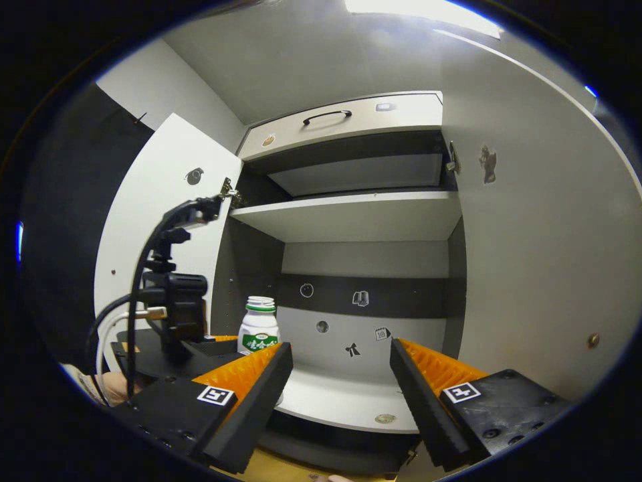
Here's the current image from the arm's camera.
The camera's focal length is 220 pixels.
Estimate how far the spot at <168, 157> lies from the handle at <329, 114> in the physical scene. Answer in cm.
Approx. 35.0 centimetres
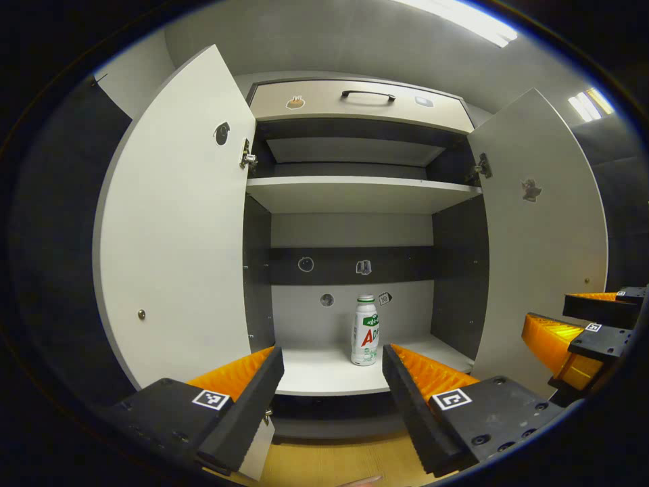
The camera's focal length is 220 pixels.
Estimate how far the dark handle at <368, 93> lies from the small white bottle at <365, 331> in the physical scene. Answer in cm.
Approx. 59.9 centimetres
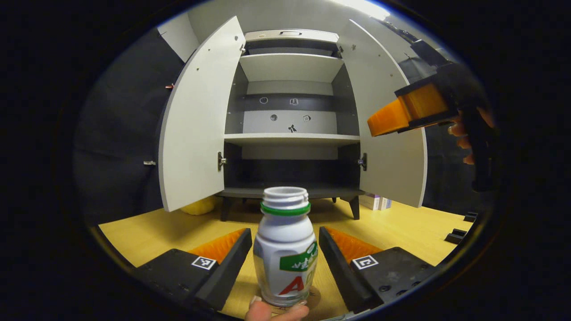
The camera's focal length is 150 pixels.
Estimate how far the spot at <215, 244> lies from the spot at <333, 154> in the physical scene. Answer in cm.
Approx. 68.3 centimetres
